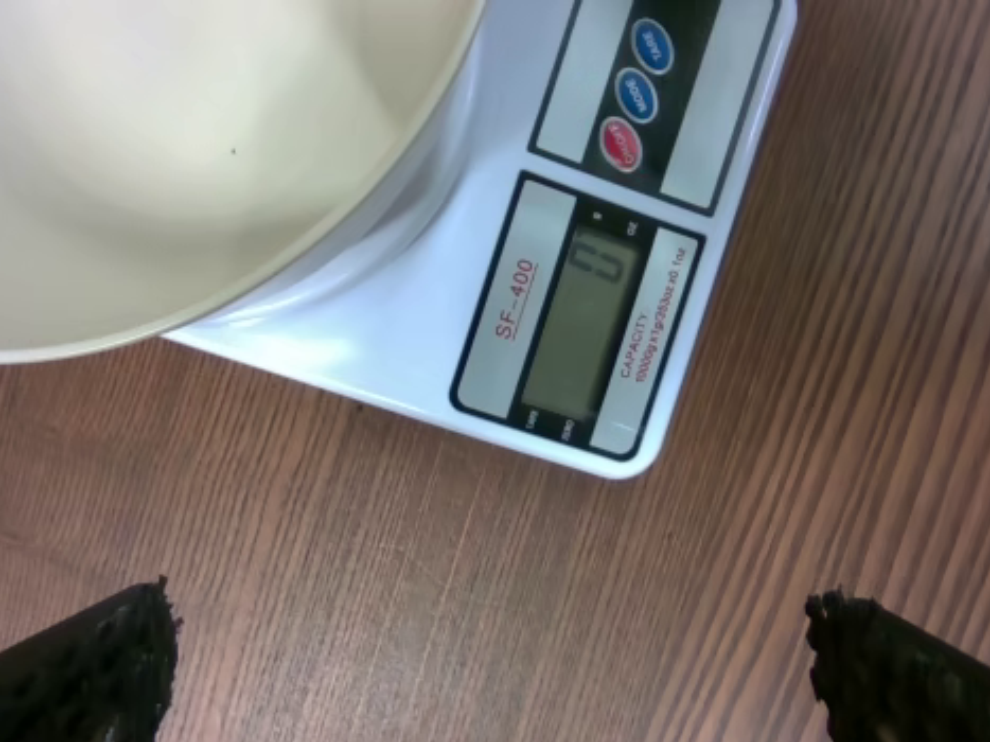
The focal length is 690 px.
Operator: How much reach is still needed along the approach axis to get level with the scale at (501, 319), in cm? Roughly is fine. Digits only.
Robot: 11
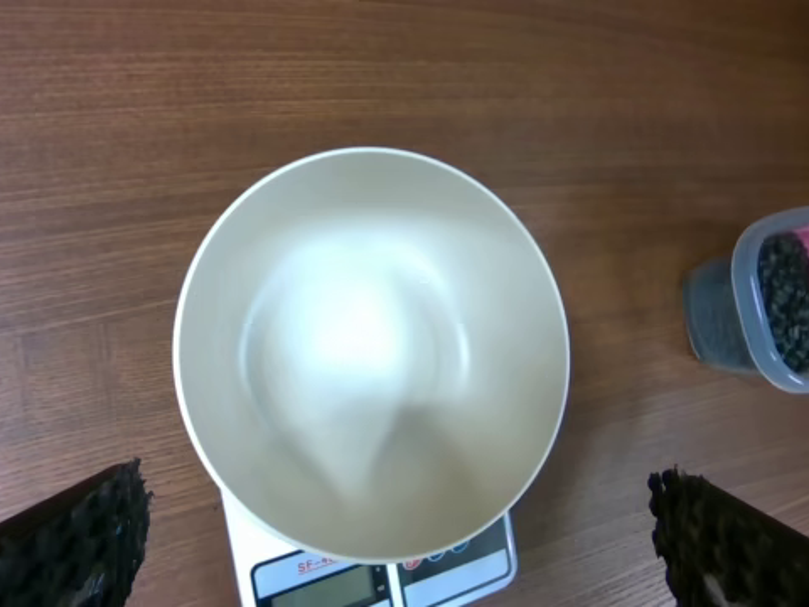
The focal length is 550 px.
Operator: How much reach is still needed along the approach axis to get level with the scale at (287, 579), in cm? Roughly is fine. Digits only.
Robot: 11
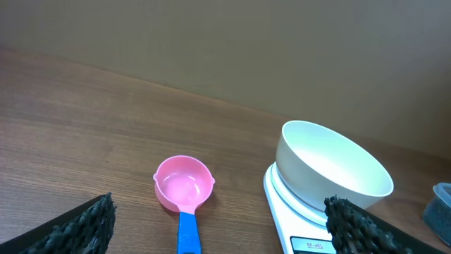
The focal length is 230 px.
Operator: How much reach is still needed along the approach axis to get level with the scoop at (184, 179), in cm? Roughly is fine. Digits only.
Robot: 19
